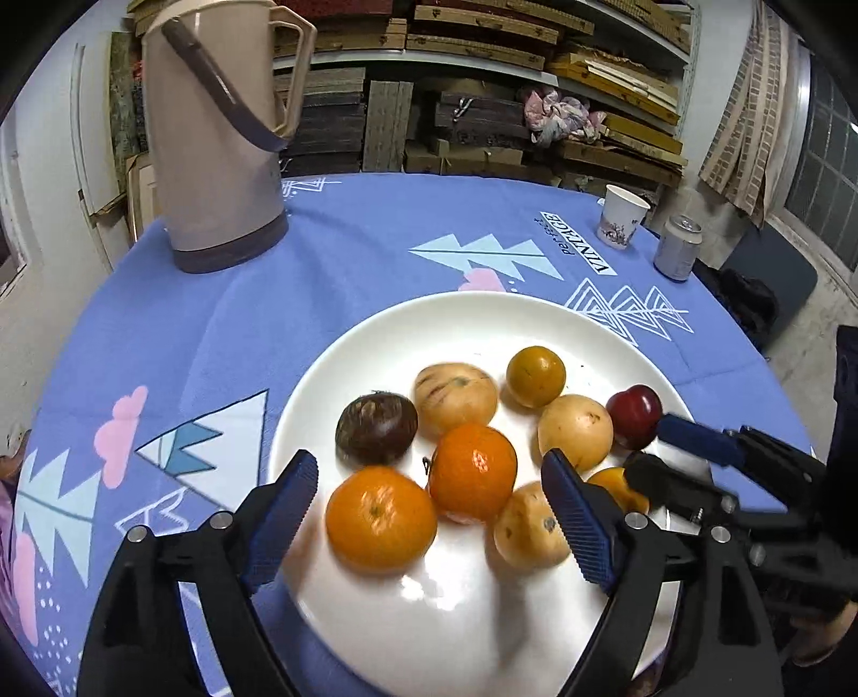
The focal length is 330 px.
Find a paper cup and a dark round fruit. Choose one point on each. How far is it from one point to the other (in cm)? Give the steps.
Paper cup: pixel (620, 223), depth ≈ 39.1 cm
Dark round fruit: pixel (377, 429), depth ≈ 15.9 cm
Difference in the image plane ≈ 38.5 cm
Depth difference = 39.1 - 15.9 = 23.2 cm
Total distance = √(difference in the image plane² + depth difference²) = √(38.5² + 23.2²) = 44.9 cm
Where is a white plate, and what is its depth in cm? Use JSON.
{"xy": [456, 617], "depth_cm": 12.2}
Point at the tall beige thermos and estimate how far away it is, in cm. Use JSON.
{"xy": [220, 134], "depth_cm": 20.2}
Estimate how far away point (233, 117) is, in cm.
18.9
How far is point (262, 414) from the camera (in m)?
0.19
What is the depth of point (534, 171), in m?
1.18
